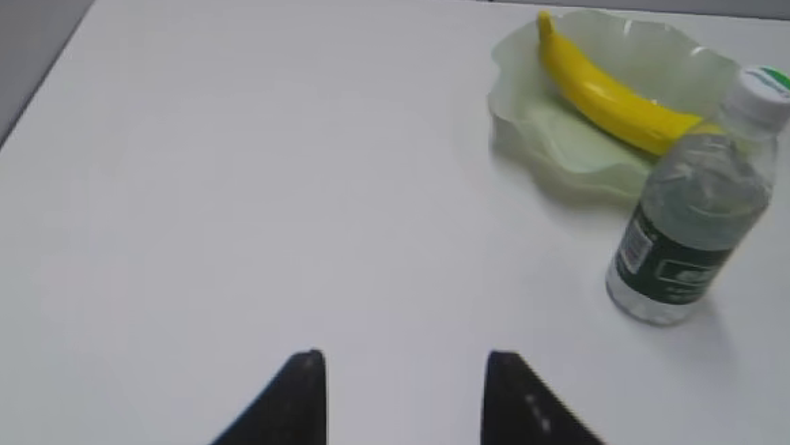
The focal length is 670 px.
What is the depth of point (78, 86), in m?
0.56
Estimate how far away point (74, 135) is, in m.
0.52
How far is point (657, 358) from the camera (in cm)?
41.2
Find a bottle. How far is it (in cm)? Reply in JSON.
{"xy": [707, 191], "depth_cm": 35.3}
